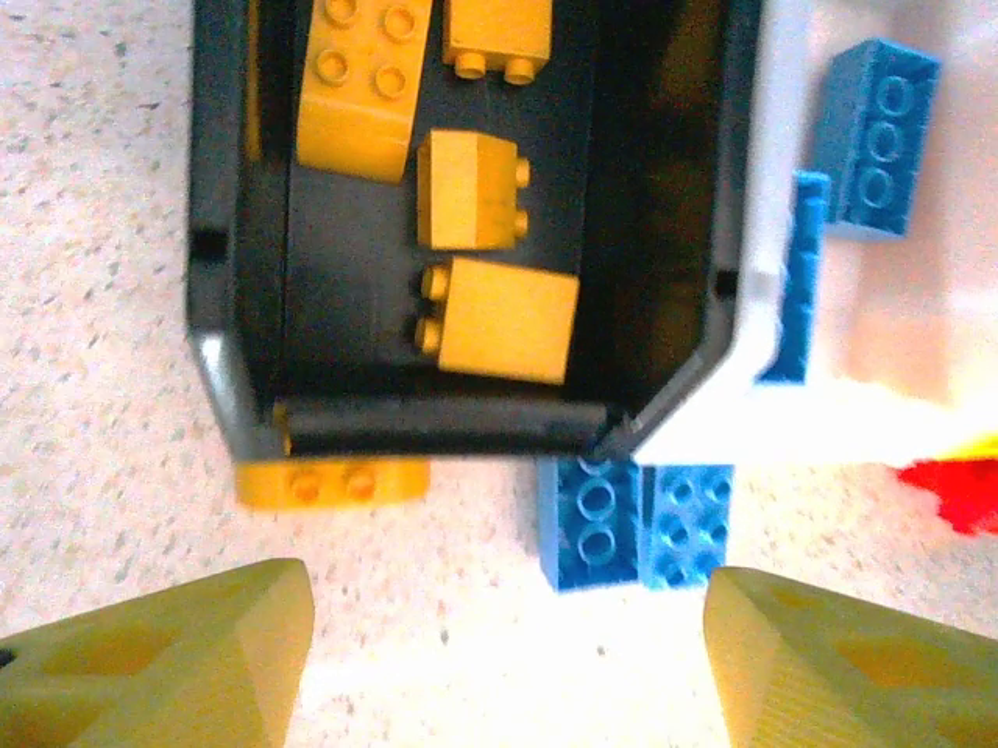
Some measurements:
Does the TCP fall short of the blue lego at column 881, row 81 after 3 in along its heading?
yes
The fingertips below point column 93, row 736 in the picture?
no
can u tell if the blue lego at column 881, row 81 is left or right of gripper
right
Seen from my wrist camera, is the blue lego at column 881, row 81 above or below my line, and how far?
up 2.7 in
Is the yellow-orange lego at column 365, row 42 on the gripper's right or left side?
left
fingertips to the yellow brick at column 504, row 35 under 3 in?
no
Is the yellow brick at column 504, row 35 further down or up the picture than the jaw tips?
up
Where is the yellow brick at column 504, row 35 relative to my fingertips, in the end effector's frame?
left 0.1 in / up 3.2 in / forward 5.5 in
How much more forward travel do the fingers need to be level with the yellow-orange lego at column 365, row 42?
4.8 in
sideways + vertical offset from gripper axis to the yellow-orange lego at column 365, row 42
left 1.6 in / up 3.1 in
